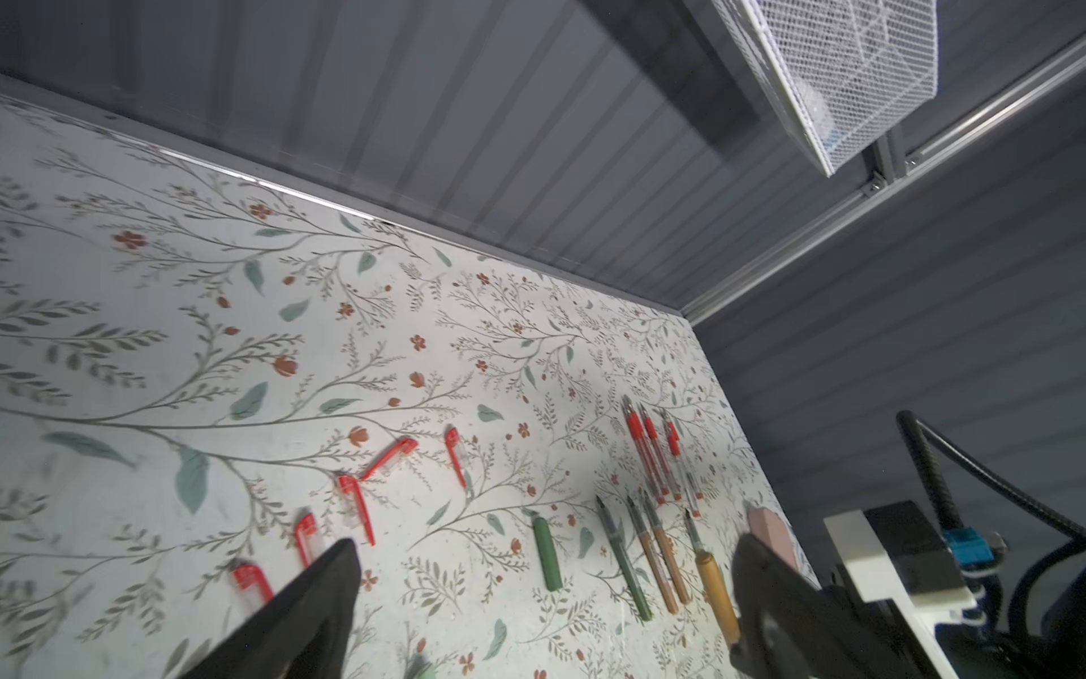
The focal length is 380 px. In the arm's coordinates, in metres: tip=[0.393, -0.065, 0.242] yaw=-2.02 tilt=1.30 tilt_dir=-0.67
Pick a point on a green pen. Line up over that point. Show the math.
Green pen: pixel (605, 515)
Going straight down, the gripper lands at: (308, 650)
Error right in the picture: about 0.261 m
Error up in the picture: about 0.128 m
Picture right, in the arm's axes = (cos(yaw), sin(yaw)) = (cos(-2.02), sin(-2.02)) = (-0.434, -0.901)
Picture up, in the arm's axes = (-sin(yaw), cos(yaw)) = (0.901, -0.434)
Move = error right * picture right + error up * picture up = 0.261 * (-0.434, -0.901) + 0.128 * (0.901, -0.434) = (0.002, -0.291) m
New position = tip + move = (0.393, -0.065) + (0.002, -0.291) = (0.395, -0.356) m
Distance to move = sqrt(0.002^2 + (-0.291)^2) = 0.291 m
Lined up to begin with (within 0.02 m)? 0.291 >= 0.02, so no
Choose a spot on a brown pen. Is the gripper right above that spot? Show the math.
Brown pen: pixel (650, 510)
Going straight down, the gripper lands at: (308, 650)
Error right in the picture: about 0.347 m
Error up in the picture: about 0.152 m
Picture right, in the arm's axes = (cos(yaw), sin(yaw)) = (cos(-2.02), sin(-2.02)) = (-0.434, -0.901)
Picture up, in the arm's axes = (-sin(yaw), cos(yaw)) = (0.901, -0.434)
Move = error right * picture right + error up * picture up = 0.347 * (-0.434, -0.901) + 0.152 * (0.901, -0.434) = (-0.014, -0.379) m
New position = tip + move = (0.393, -0.065) + (-0.014, -0.379) = (0.379, -0.444) m
Distance to move = sqrt((-0.014)^2 + (-0.379)^2) = 0.379 m
Lined up (within 0.02 m)? 0.379 >= 0.02, so no
